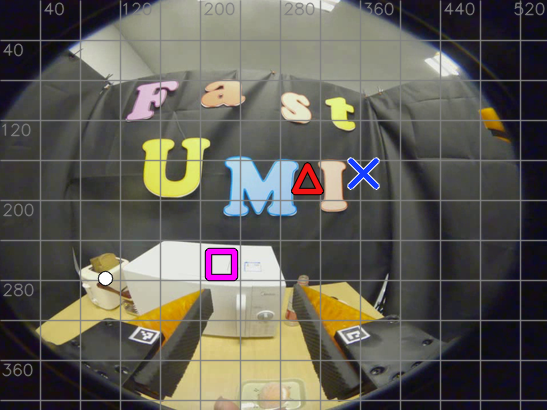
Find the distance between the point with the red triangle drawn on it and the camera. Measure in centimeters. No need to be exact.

92 centimetres

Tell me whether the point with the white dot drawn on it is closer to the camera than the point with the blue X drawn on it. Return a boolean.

true

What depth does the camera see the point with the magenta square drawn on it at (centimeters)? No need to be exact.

47 centimetres

